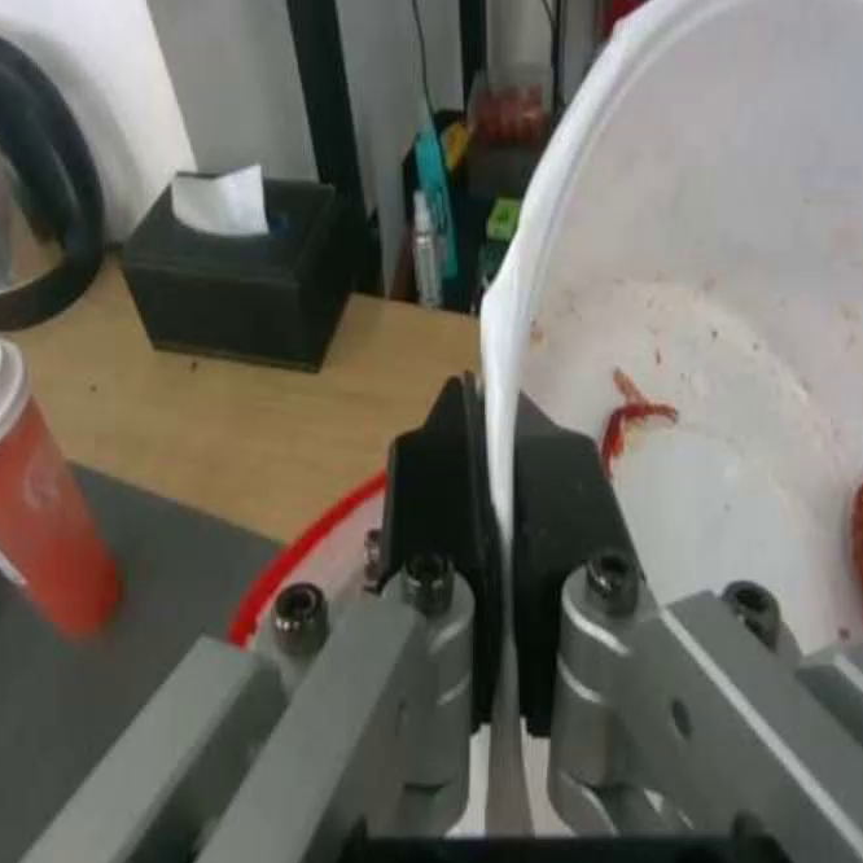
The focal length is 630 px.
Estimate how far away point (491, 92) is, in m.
1.098
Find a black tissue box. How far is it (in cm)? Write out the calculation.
Position in the image: (259, 299)
Endpoints: (124, 250), (351, 281)
Size in the image = √((351 − 124)² + (281 − 250)²) = 229 px
True size ≈ 22.9 cm
Depth = focal length × true size ÷ size in the image = 630 × 22.9 ÷ 229 = 63.0 cm
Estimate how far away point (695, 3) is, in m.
0.132
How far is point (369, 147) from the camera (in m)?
1.032
